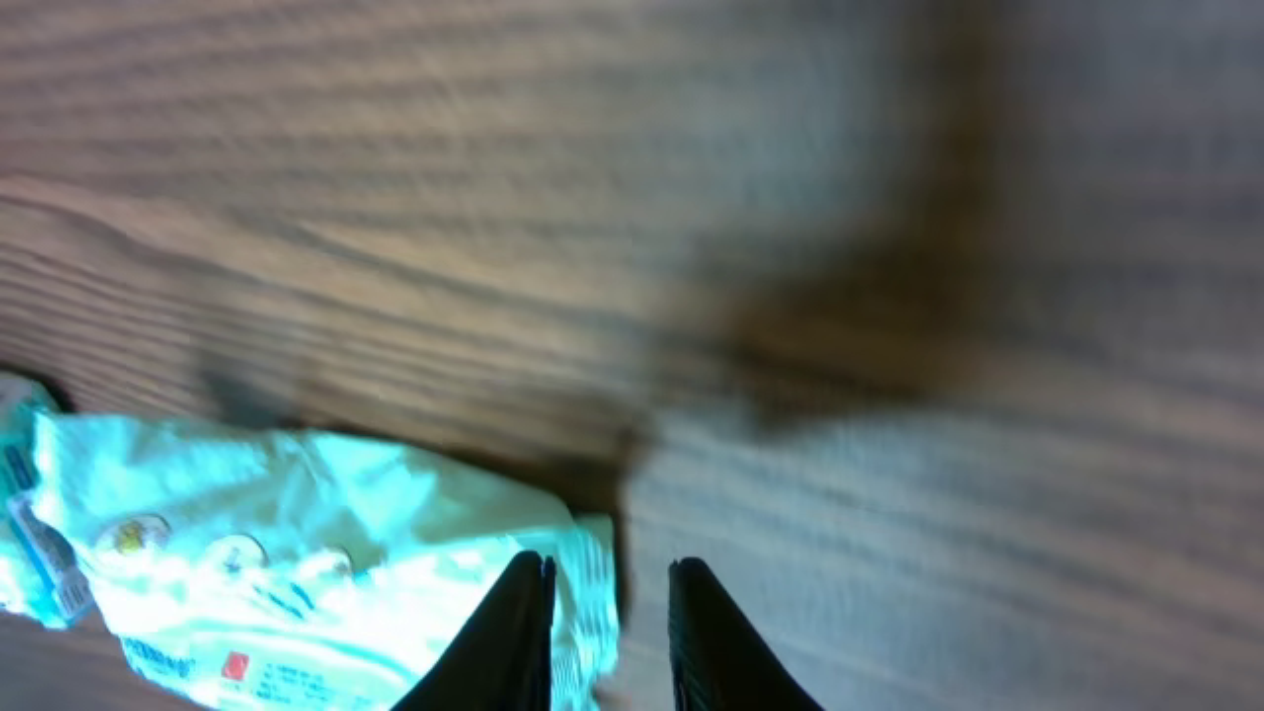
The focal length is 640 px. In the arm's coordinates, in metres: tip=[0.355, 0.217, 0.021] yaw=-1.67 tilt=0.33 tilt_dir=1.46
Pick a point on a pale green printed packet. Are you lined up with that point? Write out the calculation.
Pale green printed packet: at (297, 553)
Going straight down, the gripper lands at: (676, 480)
Gap right in the image ~ -0.070 m
Gap up in the image ~ -0.017 m
Image right, in the arm's axes = (cos(yaw), sin(yaw)) = (cos(-1.67), sin(-1.67)) = (-0.099, -0.995)
Image up, in the arm's axes = (-sin(yaw), cos(yaw)) = (0.995, -0.099)
Move = gap right * image right + gap up * image up = -0.070 * (-0.099, -0.995) + (-0.017) * (0.995, -0.099) = (-0.010, 0.071) m
Goal = tip + move = (0.355, 0.217) + (-0.010, 0.071) = (0.345, 0.288) m
Length of the move = sqrt((-0.010)**2 + 0.071**2) = 0.072 m
Lined up (within 0.02 m)? 0.072 >= 0.02, so no
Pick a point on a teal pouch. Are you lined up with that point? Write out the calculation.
Teal pouch: at (46, 593)
Going straight down, the gripper lands at: (676, 480)
Gap right in the image ~ -0.184 m
Gap up in the image ~ -0.071 m
Image right, in the arm's axes = (cos(yaw), sin(yaw)) = (cos(-1.67), sin(-1.67)) = (-0.099, -0.995)
Image up, in the arm's axes = (-sin(yaw), cos(yaw)) = (0.995, -0.099)
Move = gap right * image right + gap up * image up = -0.184 * (-0.099, -0.995) + (-0.071) * (0.995, -0.099) = (-0.052, 0.190) m
Goal = tip + move = (0.355, 0.217) + (-0.052, 0.190) = (0.303, 0.407) m
Length of the move = sqrt((-0.052)**2 + 0.190**2) = 0.197 m
Lined up (within 0.02 m)? 0.197 >= 0.02, so no
